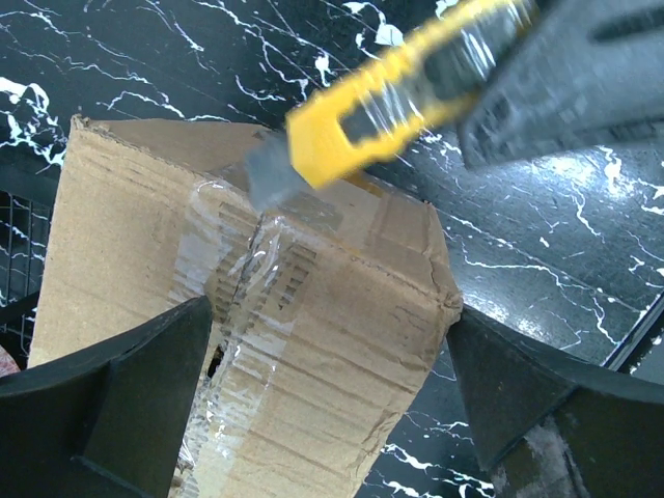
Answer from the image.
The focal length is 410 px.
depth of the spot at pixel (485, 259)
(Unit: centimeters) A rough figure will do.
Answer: About 30 cm
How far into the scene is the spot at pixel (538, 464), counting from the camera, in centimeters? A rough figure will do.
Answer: About 9 cm
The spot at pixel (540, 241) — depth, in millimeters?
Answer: About 291 mm
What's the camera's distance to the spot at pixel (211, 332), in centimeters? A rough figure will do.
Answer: About 15 cm
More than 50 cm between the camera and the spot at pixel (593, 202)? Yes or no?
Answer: No
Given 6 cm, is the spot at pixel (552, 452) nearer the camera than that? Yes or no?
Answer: No
